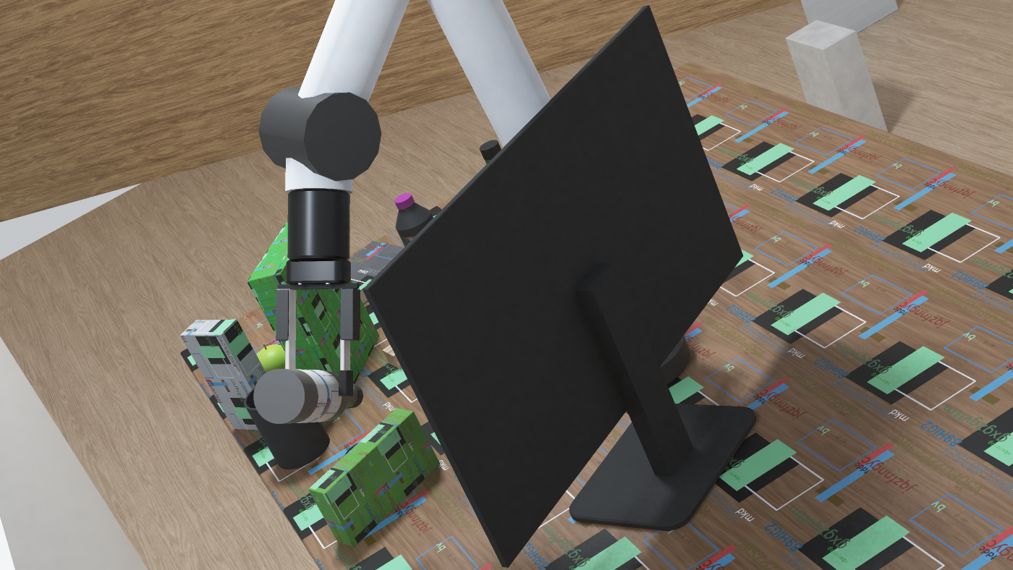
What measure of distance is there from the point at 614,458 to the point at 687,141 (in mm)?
400

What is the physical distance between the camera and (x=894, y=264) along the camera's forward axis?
2168 mm

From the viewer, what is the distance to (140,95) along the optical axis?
6.518 meters

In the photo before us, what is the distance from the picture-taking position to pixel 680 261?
6.580 ft

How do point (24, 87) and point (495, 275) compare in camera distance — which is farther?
point (24, 87)

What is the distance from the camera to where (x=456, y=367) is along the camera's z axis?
66.33 inches

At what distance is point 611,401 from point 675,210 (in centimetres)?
26.2

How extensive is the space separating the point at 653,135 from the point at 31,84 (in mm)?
5135

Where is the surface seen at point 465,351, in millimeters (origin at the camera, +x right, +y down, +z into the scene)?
(-42, 69, 1696)

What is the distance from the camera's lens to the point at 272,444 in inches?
90.98

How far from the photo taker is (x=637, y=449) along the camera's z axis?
6.617 feet

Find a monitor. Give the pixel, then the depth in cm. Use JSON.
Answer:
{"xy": [572, 306], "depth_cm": 183.7}

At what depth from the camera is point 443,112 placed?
6.086 meters

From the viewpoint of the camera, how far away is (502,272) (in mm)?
1743

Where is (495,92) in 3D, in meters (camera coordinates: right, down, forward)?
(-0.013, -0.229, 1.947)

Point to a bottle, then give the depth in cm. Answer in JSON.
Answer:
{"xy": [302, 396], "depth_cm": 178.0}

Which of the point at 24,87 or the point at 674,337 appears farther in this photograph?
the point at 24,87

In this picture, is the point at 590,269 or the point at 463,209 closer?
the point at 463,209

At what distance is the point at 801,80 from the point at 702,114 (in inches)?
74.28
